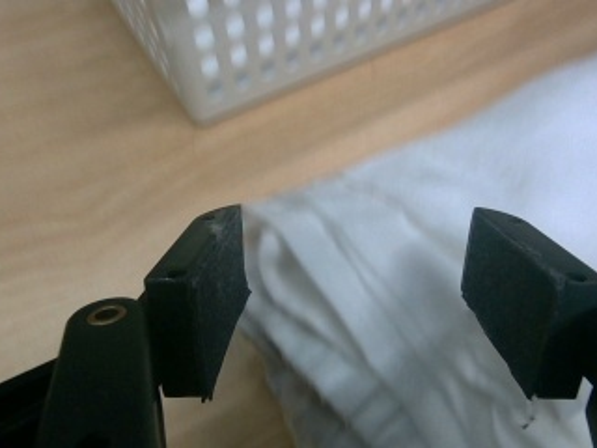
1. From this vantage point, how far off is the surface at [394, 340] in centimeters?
Approximately 12.4 cm
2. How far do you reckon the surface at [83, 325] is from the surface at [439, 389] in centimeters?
Approximately 9.5 cm
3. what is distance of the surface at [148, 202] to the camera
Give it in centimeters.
Approximately 19.9 cm
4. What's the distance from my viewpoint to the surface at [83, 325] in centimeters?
Approximately 6.7 cm
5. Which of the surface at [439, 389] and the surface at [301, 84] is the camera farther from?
The surface at [301, 84]
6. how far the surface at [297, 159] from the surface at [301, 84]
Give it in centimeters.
Approximately 5.3 cm
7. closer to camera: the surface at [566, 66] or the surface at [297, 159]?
The surface at [297, 159]
